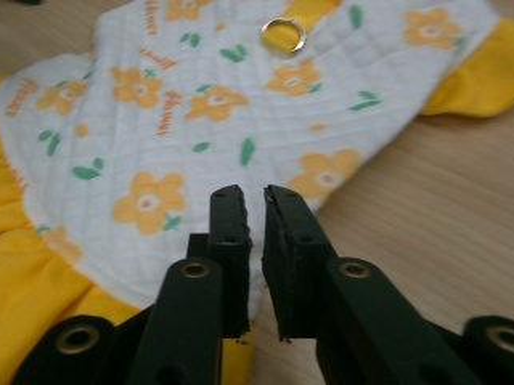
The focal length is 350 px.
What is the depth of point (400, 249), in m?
0.134
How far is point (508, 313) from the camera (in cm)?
11.8
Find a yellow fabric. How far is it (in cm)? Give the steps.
Position in the image: (513, 64)
Opposite edges: (464, 61), (510, 106)
Apparent span = √((510 − 464)² + (106 − 61)²) = 64 px
Real span ≈ 2.9 cm
Distance = focal length × real span ÷ apparent span = 350 × 2.9 ÷ 64 = 15.9 cm
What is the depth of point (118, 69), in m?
0.186
